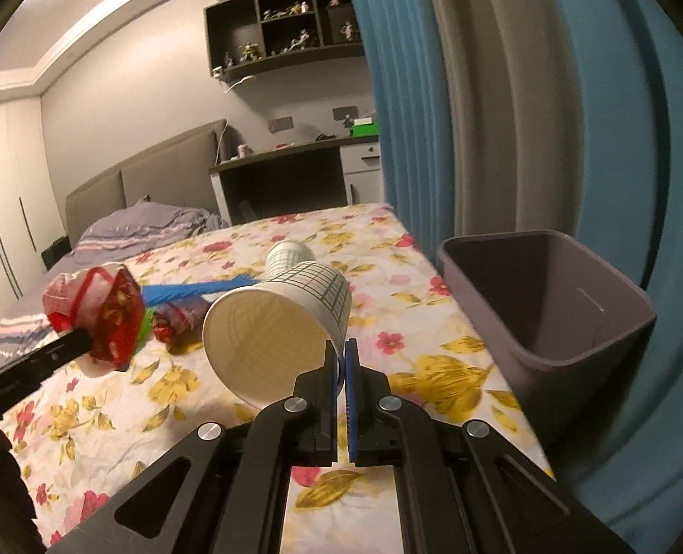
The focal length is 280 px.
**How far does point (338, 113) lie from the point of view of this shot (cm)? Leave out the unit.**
174.7

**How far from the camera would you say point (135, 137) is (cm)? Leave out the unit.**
160.6

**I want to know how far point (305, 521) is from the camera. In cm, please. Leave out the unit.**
12.5

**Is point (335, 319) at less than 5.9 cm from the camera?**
no

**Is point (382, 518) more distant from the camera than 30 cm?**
no

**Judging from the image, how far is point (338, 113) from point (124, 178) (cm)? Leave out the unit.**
172.8

